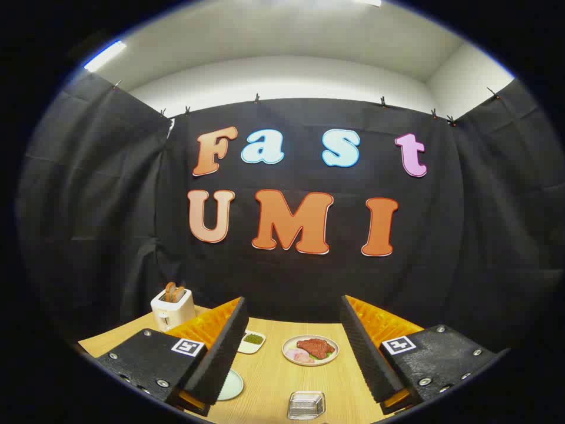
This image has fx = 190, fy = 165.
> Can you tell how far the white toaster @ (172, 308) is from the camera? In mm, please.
498 millimetres
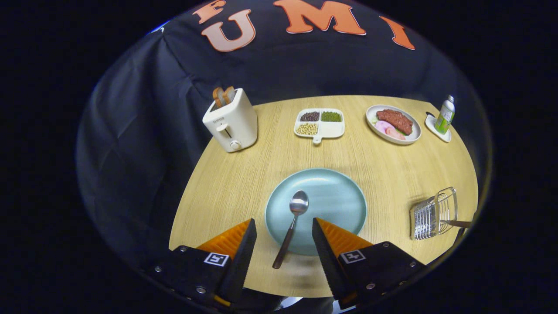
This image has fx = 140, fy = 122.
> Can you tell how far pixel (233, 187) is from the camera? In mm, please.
369 millimetres
